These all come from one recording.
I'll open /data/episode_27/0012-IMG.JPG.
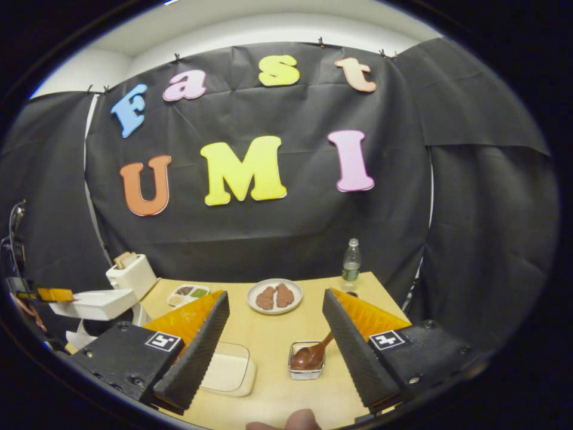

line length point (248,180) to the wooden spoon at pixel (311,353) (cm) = 73.3
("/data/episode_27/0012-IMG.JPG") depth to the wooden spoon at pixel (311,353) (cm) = 29.1
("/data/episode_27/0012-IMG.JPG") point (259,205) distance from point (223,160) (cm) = 27.2
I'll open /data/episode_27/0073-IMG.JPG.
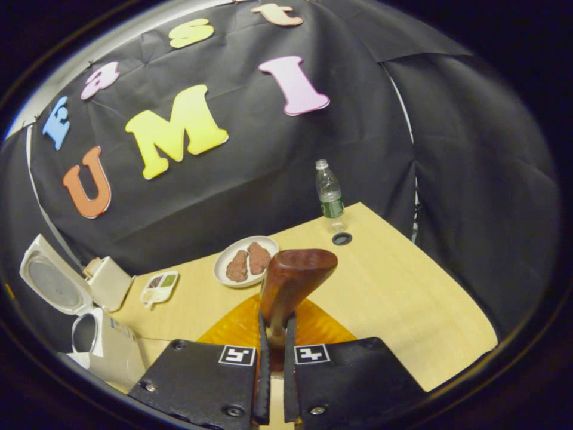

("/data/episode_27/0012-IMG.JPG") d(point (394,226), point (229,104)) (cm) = 100.8
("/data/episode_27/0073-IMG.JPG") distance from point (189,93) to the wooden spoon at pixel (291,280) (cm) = 76.7
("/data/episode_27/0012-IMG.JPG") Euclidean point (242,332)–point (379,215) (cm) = 76.5
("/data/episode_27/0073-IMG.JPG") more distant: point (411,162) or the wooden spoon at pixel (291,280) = point (411,162)
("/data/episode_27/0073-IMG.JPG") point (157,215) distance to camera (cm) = 61.8
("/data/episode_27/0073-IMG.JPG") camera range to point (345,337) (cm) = 7.8
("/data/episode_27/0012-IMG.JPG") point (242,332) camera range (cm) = 46.2
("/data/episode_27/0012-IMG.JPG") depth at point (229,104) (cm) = 72.4
